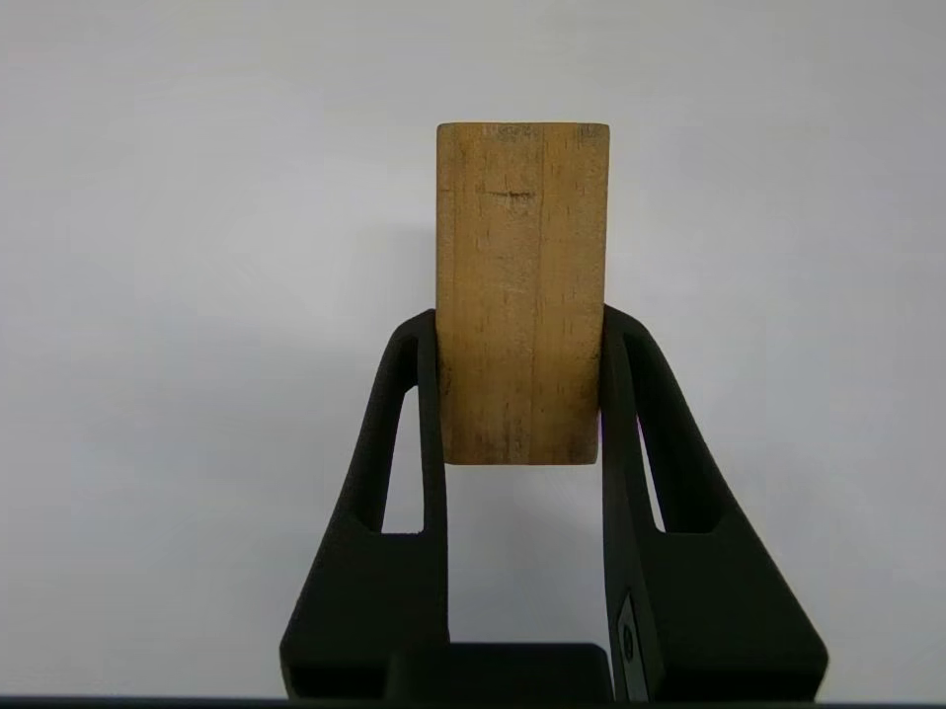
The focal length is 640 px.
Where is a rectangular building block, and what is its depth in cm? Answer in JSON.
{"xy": [520, 291], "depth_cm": 12.1}
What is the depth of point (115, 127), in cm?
19.3
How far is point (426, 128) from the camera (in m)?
0.19
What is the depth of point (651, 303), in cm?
19.2
